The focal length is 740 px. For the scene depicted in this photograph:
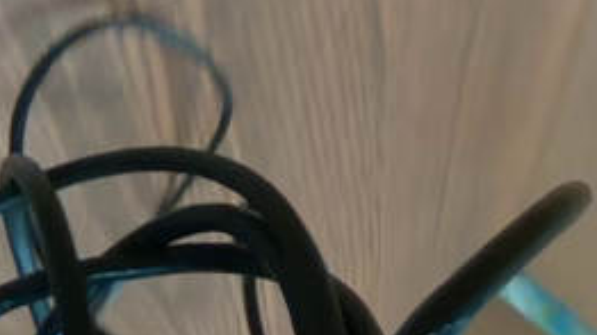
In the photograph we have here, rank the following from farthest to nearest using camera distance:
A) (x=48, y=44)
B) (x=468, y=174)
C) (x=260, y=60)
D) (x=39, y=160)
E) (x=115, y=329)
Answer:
(x=468, y=174), (x=115, y=329), (x=260, y=60), (x=39, y=160), (x=48, y=44)

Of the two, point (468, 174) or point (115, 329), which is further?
point (468, 174)

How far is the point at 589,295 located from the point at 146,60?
72.8cm

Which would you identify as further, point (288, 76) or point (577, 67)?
point (577, 67)

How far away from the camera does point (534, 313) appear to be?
1005 mm

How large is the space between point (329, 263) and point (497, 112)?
20.6 centimetres

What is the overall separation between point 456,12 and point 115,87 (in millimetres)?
261

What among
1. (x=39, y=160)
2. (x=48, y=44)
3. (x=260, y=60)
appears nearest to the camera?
(x=48, y=44)

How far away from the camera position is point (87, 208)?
14.54 inches

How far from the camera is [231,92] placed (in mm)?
397

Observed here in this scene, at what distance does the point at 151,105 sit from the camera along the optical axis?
36.2 centimetres

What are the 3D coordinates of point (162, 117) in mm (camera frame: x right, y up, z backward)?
(-65, 23, -371)

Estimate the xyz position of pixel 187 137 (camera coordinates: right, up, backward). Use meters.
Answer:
(-0.056, 0.014, -0.392)

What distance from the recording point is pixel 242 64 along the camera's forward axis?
39.0 centimetres

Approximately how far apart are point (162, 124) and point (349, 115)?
6.04 inches

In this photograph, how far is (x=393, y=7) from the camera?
45.5 cm

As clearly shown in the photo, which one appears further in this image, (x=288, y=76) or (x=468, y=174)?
(x=468, y=174)

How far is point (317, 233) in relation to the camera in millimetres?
555

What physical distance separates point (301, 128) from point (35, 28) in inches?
7.63

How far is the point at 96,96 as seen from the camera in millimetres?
336

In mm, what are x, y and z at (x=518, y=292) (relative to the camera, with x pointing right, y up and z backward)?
(310, -176, -1016)

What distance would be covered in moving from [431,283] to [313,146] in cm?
38.3

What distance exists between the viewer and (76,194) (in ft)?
1.175
